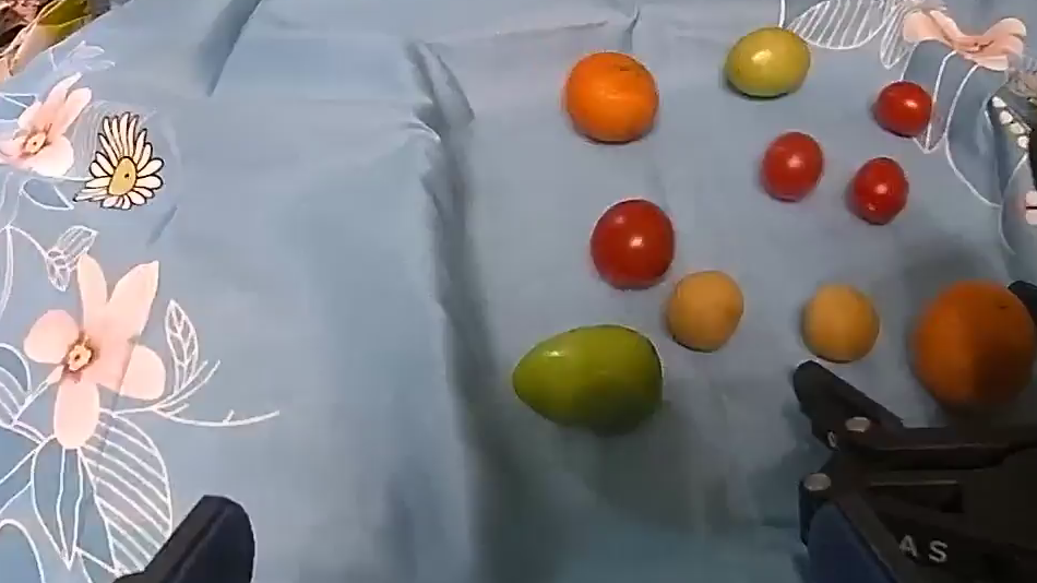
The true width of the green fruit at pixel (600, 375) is 3.0 centimeters.
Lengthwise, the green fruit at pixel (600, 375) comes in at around 4.5 centimeters.
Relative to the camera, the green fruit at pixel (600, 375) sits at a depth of 19.1 centimeters.
